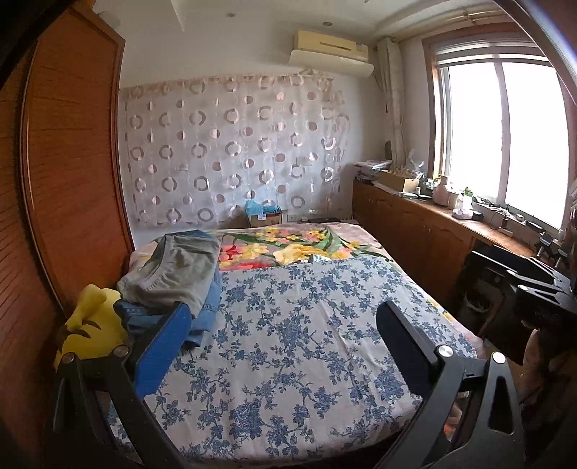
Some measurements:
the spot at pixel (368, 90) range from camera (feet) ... 6.0
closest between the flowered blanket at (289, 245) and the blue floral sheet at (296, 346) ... blue floral sheet
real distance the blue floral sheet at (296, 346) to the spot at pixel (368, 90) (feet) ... 8.1
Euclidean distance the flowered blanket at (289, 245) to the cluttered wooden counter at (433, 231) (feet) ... 3.4
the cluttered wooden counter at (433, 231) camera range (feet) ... 4.3
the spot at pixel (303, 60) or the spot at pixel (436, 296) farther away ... spot at pixel (303, 60)
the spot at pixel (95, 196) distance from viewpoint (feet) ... 2.4
